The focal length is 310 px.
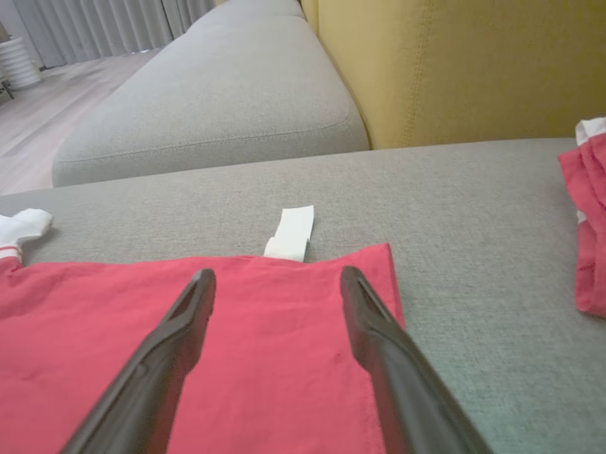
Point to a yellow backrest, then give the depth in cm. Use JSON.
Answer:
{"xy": [468, 62], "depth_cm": 39.5}

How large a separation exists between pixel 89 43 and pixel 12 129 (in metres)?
1.97

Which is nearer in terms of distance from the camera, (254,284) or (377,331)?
(377,331)

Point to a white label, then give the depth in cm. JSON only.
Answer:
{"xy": [292, 232], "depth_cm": 22.5}

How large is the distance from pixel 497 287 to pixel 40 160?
181.1 cm

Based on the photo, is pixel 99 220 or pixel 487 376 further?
pixel 99 220

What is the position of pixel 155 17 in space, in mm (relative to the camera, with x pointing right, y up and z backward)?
(-1470, 2099, -3090)

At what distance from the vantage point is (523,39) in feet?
1.24

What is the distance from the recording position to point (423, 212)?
0.785 ft

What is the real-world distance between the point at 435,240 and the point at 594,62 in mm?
376

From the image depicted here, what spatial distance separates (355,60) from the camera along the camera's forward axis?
0.64 m

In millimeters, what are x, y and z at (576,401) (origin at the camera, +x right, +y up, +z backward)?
(119, -76, -135)

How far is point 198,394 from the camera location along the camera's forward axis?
13.5cm

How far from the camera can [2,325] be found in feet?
0.56

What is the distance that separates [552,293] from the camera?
179mm

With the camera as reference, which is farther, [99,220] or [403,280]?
[99,220]

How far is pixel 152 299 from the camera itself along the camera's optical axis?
181mm

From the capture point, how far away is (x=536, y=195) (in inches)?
10.02

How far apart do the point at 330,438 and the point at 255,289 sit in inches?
3.41
